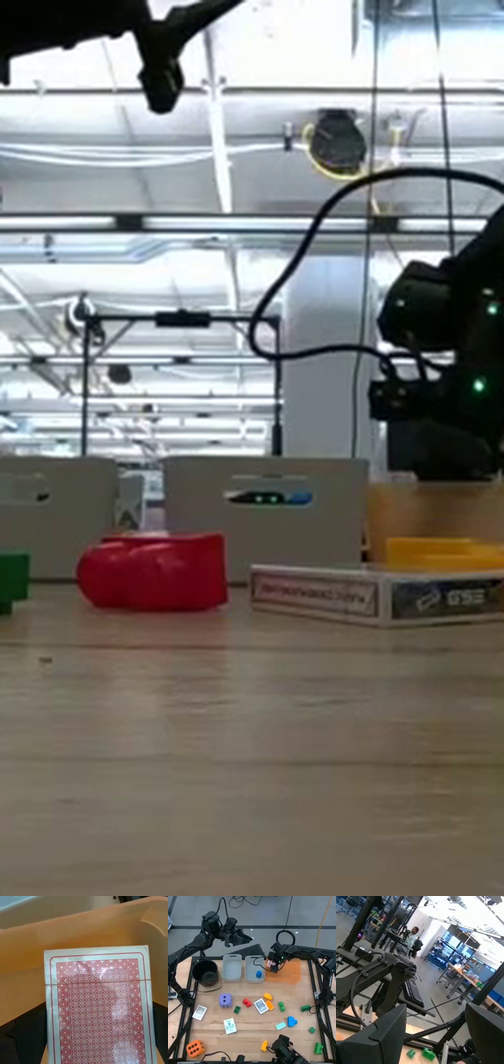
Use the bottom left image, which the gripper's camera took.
On the wrist cam picture, the card pack @ (x=100, y=993) is away from where the fingers aim, vertically, by 1.7 cm up.
